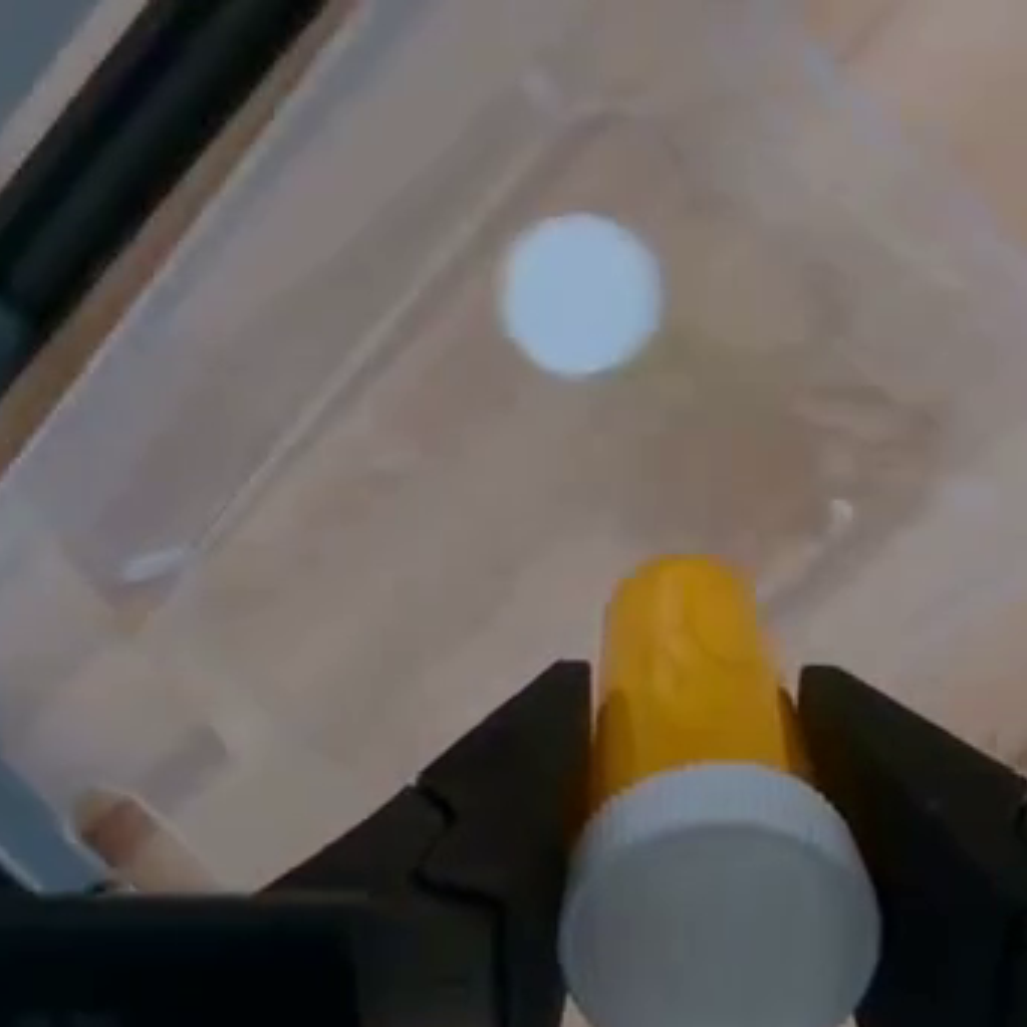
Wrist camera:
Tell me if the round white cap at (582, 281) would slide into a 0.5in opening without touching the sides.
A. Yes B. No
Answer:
B. No
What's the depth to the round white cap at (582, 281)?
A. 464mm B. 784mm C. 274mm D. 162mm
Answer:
D. 162mm
